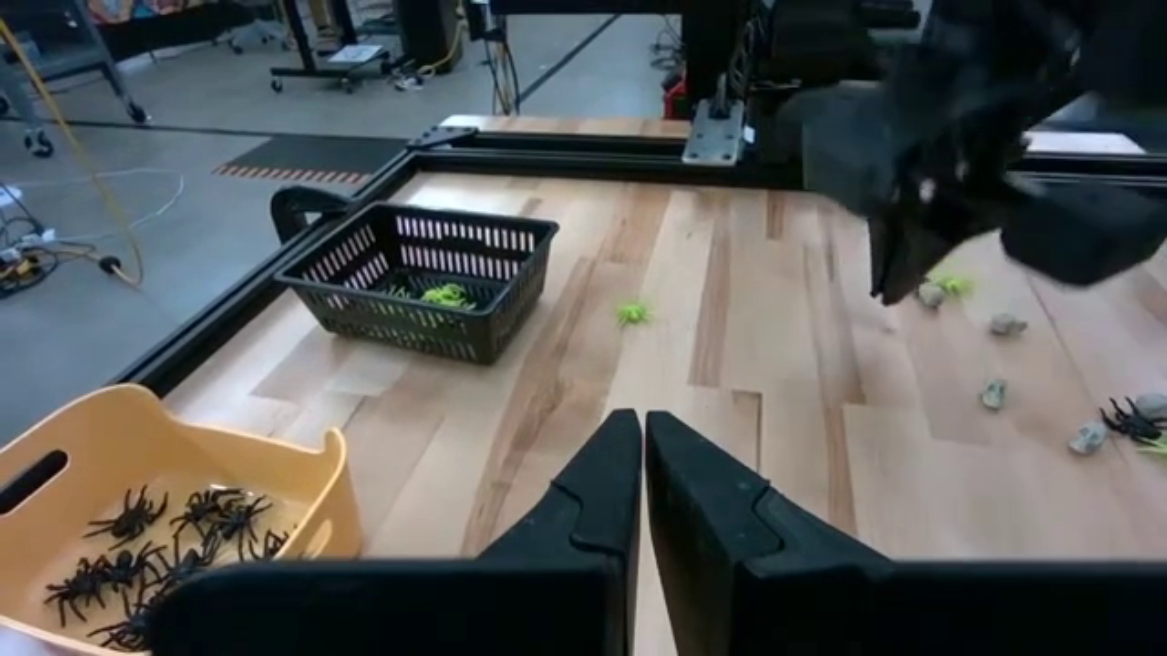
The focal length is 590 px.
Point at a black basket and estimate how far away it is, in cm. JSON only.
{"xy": [403, 248], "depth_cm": 45.3}
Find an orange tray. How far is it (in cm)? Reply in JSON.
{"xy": [123, 445], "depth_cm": 28.7}
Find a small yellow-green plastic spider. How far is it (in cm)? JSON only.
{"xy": [633, 312], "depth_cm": 40.6}
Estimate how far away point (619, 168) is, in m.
0.578
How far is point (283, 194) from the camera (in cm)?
51.9
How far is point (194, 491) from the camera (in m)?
0.295
